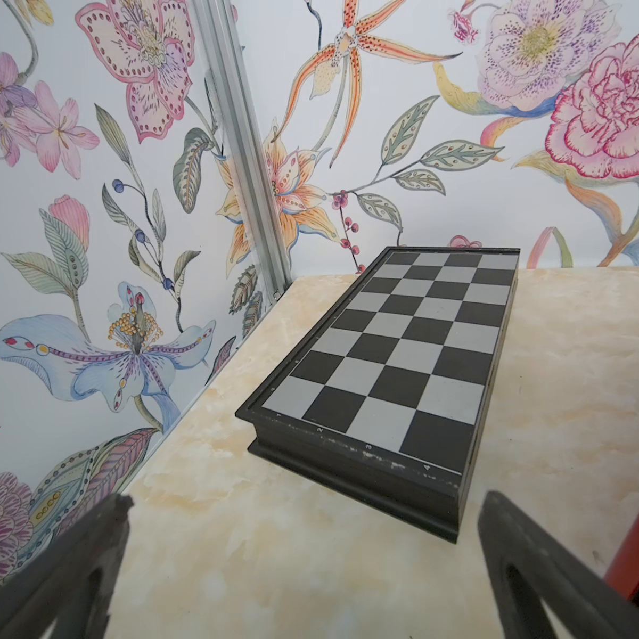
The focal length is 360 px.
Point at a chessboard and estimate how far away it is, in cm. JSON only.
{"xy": [365, 414], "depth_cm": 24.4}
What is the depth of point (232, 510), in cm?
24.4
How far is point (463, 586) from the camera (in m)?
0.18
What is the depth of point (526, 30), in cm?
36.3
